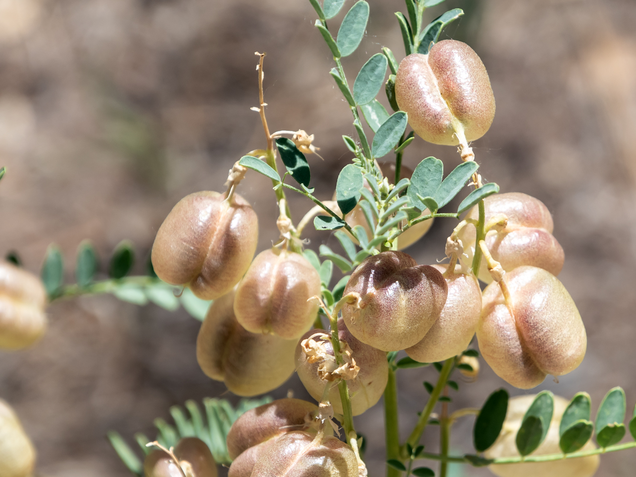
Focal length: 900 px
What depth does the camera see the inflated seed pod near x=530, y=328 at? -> Roughly 15.1 centimeters.
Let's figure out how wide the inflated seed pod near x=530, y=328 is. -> The inflated seed pod near x=530, y=328: about 1.8 centimeters.
